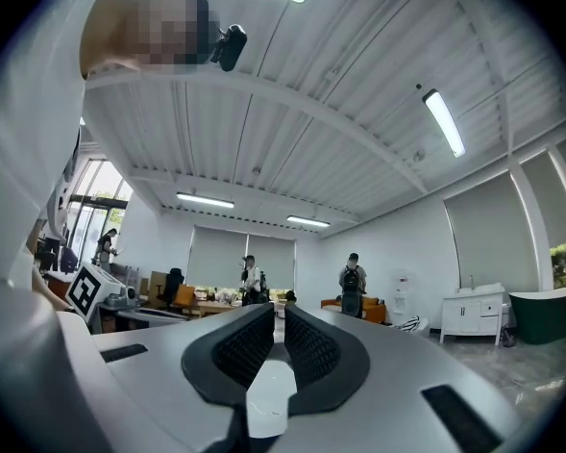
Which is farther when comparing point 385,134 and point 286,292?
point 286,292

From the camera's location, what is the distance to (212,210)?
3.881 meters

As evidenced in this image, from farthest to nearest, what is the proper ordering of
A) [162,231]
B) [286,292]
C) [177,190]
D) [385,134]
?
[286,292]
[162,231]
[177,190]
[385,134]

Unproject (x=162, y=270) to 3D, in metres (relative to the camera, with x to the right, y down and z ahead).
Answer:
(-3.386, 1.215, 3.249)

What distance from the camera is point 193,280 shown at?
362.3 cm

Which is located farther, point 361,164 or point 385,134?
point 361,164

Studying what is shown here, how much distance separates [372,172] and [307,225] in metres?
2.874

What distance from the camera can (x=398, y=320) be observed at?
2.061m

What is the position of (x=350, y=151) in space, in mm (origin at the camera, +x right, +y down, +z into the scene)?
(978, -1097, 1885)

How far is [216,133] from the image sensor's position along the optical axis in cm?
164.1

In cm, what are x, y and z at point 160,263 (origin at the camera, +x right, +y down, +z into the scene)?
(-345.9, 100.3, 328.0)

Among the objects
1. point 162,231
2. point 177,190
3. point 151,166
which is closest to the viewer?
point 151,166

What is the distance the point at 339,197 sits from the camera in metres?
3.053

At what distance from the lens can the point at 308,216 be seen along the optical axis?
13.671 feet

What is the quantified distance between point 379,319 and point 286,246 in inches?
137.05

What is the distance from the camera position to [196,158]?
80.02 inches

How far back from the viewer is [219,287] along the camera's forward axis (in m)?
3.886

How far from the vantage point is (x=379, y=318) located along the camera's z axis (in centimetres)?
252.1

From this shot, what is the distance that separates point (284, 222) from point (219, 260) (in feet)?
7.741

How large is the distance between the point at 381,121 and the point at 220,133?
202.4cm

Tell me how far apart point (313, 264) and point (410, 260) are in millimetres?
3164

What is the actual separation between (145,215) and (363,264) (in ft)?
21.159
